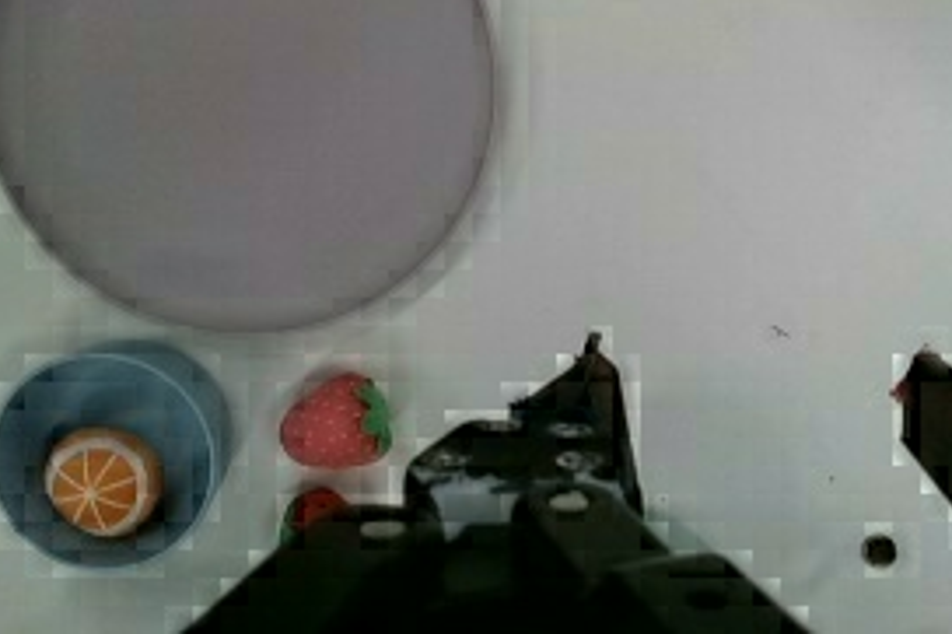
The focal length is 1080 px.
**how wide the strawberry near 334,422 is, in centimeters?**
5.3 cm

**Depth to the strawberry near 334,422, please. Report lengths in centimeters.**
52.3 cm

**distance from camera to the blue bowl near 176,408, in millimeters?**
530 mm

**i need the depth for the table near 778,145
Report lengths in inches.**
21.4 in

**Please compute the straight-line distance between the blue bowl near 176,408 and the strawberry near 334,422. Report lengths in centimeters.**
7.9 cm

